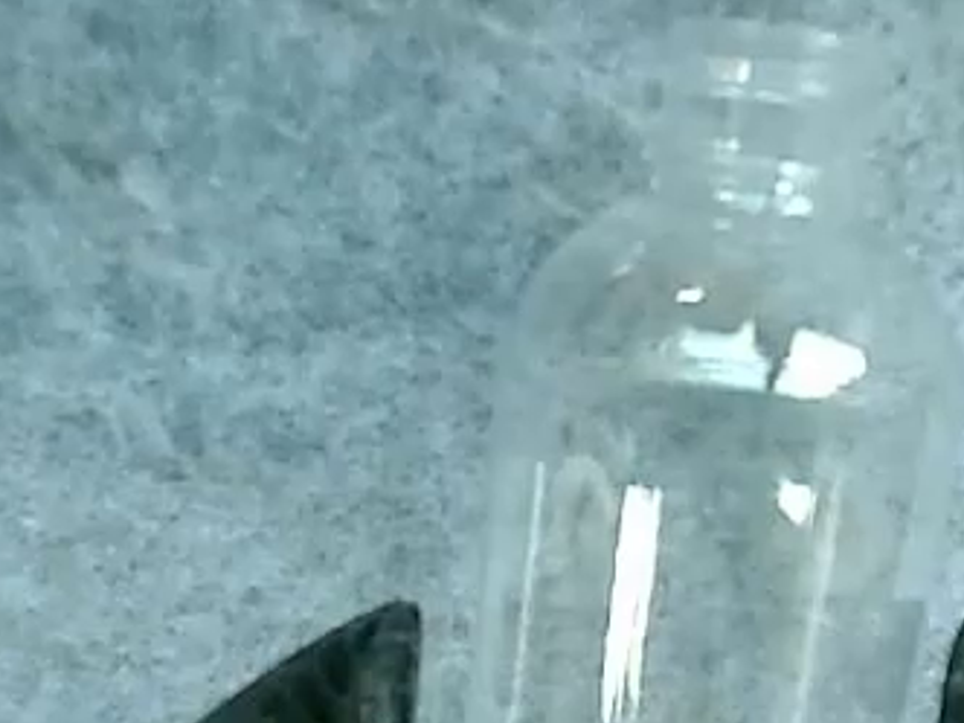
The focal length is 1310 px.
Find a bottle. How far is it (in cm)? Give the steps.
Position in the image: (721, 468)
Edge pixels: (489, 551), (922, 593)
Apparent span = √((922 - 489)² + (593 - 551)²) = 435 px
Real span ≈ 4.8 cm
Distance = focal length · real span / apparent span = 1310 · 4.8 / 435 = 14.5 cm
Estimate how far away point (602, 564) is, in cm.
14.1
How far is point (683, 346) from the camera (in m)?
0.135
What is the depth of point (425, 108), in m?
0.126
